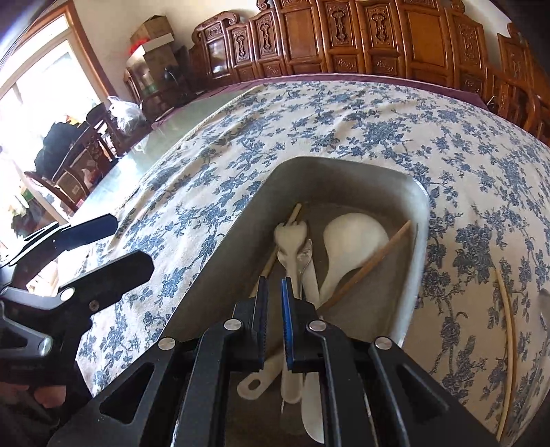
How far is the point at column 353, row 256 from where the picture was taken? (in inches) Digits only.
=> 5.6
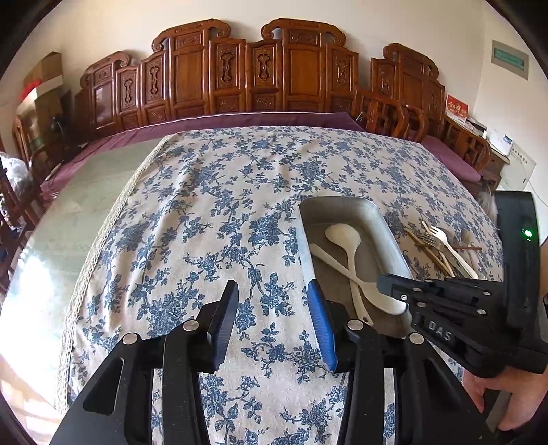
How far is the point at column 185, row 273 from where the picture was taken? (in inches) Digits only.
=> 10.5
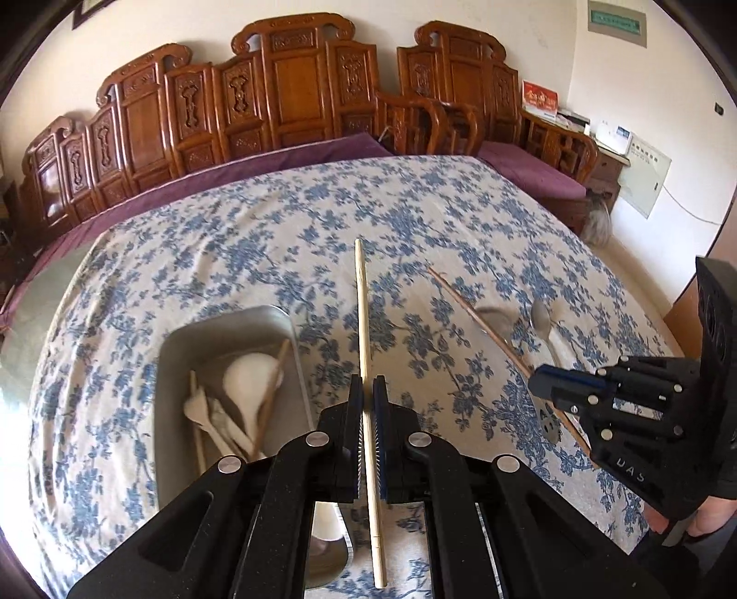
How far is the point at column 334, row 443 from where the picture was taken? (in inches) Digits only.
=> 3.1
